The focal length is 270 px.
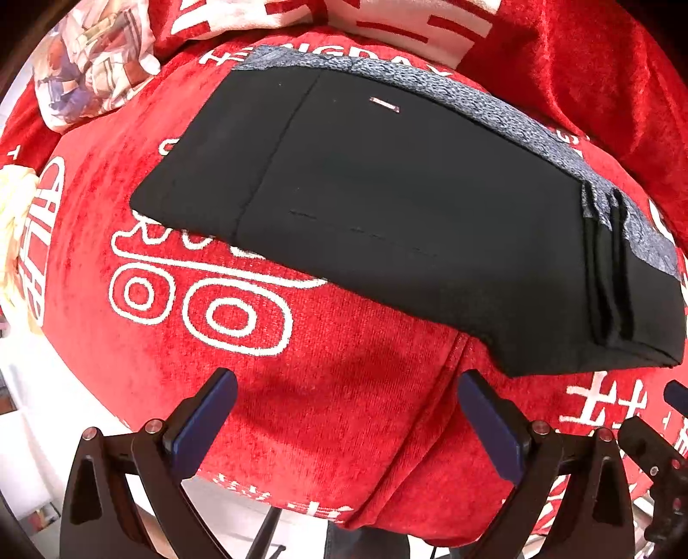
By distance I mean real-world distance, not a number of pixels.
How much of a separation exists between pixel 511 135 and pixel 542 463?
226mm

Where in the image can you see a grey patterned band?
(452, 94)

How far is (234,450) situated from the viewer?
0.548ft

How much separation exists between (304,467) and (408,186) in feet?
0.699

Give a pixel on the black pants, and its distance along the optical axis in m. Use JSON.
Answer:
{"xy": [408, 206], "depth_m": 0.155}

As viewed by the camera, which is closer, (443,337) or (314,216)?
(314,216)

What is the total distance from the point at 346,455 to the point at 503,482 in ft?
0.471

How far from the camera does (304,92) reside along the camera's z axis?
150 mm

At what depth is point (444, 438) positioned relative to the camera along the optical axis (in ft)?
0.567

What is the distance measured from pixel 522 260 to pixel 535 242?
22mm

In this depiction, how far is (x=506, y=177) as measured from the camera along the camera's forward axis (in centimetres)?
16.0

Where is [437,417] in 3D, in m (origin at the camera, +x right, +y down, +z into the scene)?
(0.068, 0.092, 0.174)

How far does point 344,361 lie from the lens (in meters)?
0.168

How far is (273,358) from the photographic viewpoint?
164 millimetres

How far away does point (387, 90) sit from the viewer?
0.155 metres

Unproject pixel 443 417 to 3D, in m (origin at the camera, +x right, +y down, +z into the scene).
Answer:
(0.073, 0.093, 0.174)

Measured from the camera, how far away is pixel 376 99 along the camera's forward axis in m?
0.155

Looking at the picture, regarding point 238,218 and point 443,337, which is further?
point 443,337
